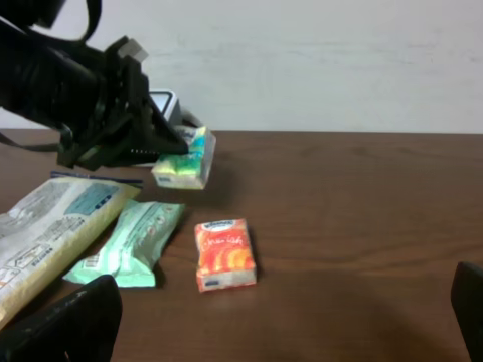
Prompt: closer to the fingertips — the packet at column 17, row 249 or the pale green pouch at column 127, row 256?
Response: The pale green pouch.

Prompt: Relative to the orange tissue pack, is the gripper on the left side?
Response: No.

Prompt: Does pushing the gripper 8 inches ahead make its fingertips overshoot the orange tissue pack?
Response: Yes.

